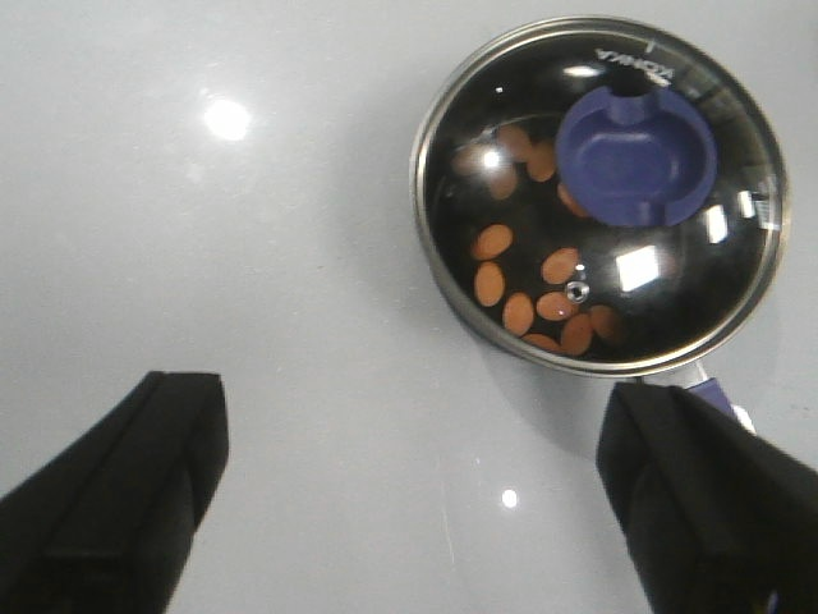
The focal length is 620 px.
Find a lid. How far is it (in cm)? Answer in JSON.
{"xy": [601, 182], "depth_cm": 25.0}
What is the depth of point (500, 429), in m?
0.362
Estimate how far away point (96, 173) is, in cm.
39.1
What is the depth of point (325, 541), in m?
0.354
